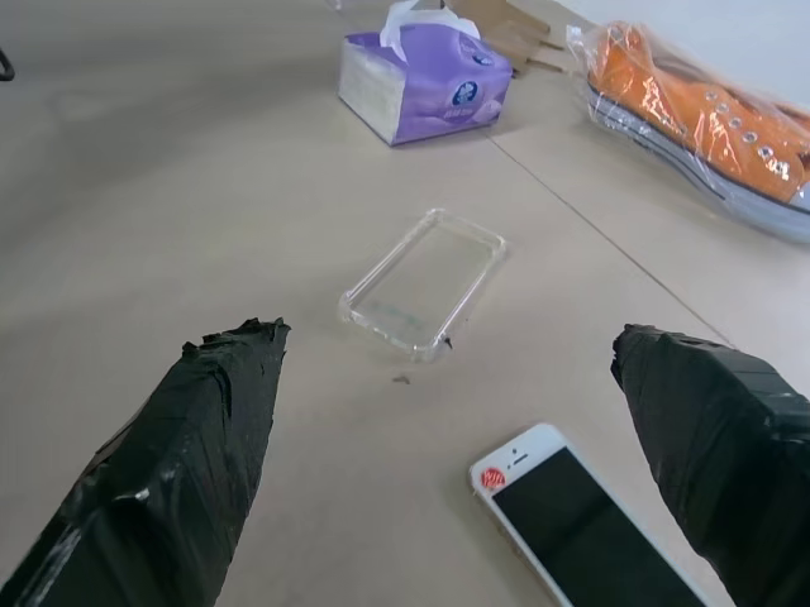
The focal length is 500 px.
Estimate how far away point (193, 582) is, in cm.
6.5
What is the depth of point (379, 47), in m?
0.38
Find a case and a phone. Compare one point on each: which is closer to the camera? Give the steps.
Case: at (425, 280), depth ≈ 31.1 cm
Phone: at (584, 517), depth ≈ 22.0 cm
Comparison: 22.0 < 31.1
Answer: phone
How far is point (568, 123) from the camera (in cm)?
49.6
